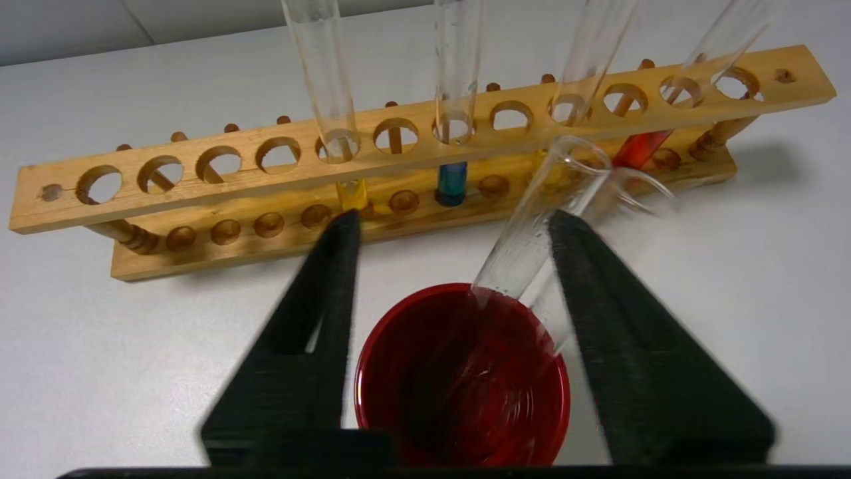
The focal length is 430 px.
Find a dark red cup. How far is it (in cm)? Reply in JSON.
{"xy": [435, 353], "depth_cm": 20.4}
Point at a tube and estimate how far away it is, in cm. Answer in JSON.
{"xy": [332, 110], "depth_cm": 17.7}
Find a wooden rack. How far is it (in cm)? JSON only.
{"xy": [214, 220], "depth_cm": 28.2}
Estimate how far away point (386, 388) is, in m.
0.184
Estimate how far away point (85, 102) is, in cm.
34.9
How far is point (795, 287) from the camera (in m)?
0.262
